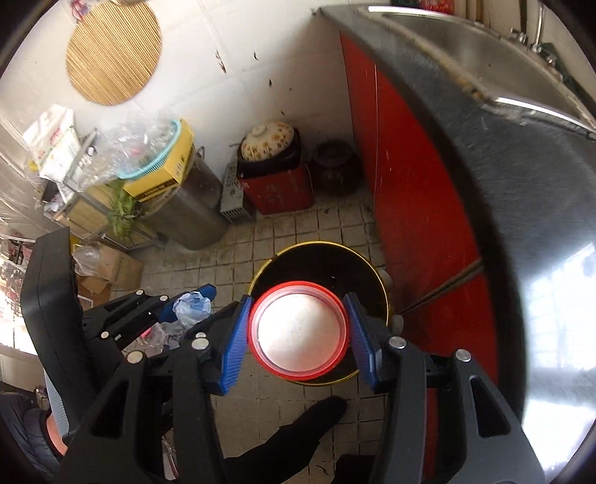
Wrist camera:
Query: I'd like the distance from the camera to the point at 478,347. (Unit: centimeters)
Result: approximately 15.4 cm
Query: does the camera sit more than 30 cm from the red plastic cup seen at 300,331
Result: no
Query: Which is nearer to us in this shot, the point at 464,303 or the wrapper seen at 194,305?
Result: the wrapper seen at 194,305
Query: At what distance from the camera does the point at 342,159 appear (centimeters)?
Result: approximately 85.2 cm
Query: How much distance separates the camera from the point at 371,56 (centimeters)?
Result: approximately 20.8 cm
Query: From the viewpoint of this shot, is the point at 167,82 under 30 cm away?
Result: no
